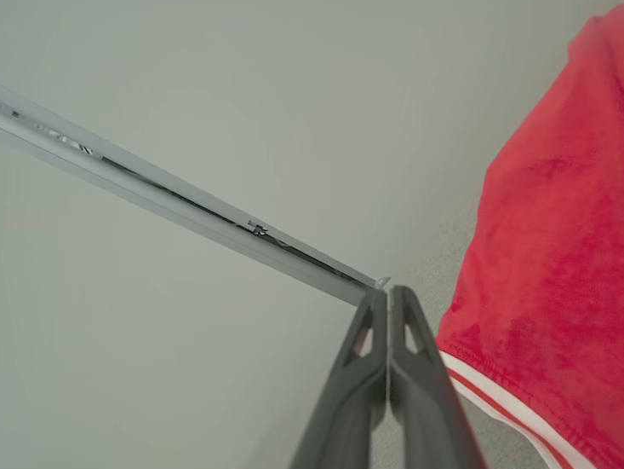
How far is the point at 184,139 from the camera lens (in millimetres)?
747

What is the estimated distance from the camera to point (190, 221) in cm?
81.5

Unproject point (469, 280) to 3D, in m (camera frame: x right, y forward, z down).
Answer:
(0.088, 0.224, 0.025)

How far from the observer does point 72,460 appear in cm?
117.9

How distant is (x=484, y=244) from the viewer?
0.719ft

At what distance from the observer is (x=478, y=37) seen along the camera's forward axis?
60.9 centimetres

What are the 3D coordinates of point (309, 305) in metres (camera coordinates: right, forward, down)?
(-0.004, 0.868, 0.145)

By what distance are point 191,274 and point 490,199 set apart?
73.2 centimetres

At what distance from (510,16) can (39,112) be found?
0.750 metres

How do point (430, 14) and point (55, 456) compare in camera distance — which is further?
point (55, 456)

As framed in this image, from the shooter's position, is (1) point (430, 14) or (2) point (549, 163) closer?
(2) point (549, 163)

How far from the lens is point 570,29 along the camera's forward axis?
1.886ft

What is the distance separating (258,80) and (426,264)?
0.441 m

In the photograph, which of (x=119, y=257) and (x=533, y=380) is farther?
(x=119, y=257)

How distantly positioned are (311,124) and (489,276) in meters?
0.544

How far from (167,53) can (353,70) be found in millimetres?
279

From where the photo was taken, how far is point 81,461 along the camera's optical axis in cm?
118.1

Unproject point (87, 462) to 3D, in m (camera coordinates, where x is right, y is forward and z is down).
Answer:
(-0.593, 1.179, 0.607)

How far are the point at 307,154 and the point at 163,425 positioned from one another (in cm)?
79.1

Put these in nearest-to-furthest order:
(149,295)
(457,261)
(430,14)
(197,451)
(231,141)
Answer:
(457,261)
(430,14)
(231,141)
(149,295)
(197,451)

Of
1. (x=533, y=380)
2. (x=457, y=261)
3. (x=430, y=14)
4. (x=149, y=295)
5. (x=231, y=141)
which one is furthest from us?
(x=149, y=295)

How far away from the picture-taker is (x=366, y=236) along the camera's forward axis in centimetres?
78.9

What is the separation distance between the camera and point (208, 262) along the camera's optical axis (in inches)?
33.34
